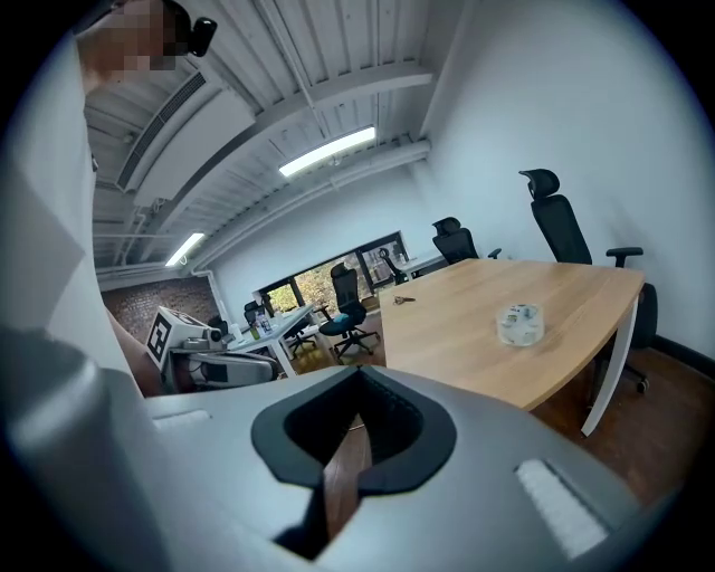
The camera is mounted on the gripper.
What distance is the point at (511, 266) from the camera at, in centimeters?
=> 66.7cm.
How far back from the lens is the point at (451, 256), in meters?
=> Estimated at 1.701m.
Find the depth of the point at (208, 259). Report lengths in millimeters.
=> I'd estimate 2745mm.
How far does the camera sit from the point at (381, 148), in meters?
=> Estimated at 2.524m.
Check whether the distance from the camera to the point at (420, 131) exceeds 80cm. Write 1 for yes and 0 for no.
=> 1
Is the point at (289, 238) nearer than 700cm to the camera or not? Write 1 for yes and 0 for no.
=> 1
